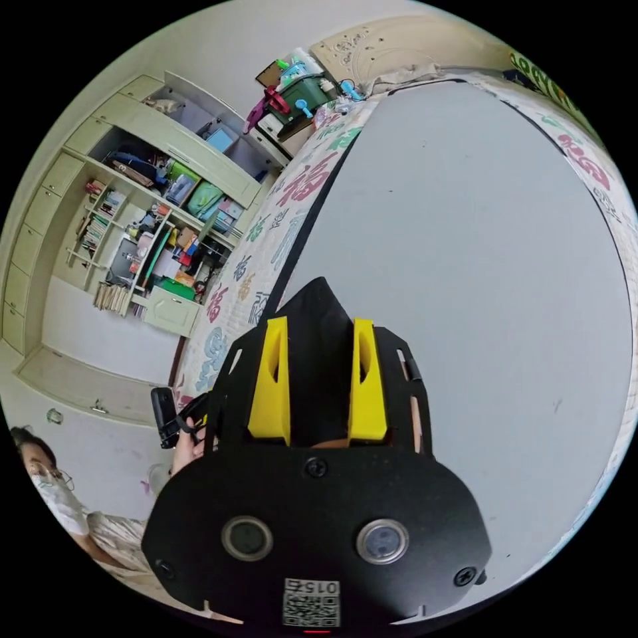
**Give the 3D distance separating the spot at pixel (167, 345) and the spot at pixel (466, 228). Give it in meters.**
That's roughly 3.799 m.

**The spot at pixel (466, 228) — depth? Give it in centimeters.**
Looks like 14.5 cm.

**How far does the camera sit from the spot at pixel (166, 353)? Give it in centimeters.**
Estimated at 264.2 cm.

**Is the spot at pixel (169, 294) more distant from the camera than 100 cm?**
Yep.

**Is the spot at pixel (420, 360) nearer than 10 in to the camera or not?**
Yep.

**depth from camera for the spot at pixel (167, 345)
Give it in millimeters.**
Looks like 2640 mm.

